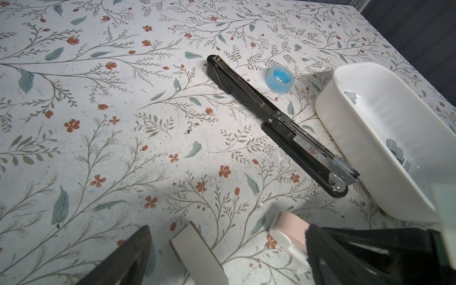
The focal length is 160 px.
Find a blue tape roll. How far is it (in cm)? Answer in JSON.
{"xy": [279, 77], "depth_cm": 31.3}
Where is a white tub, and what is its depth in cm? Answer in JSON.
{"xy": [388, 113], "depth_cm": 31.3}
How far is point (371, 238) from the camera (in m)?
0.14
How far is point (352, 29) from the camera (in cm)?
49.9
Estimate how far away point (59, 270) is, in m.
0.14
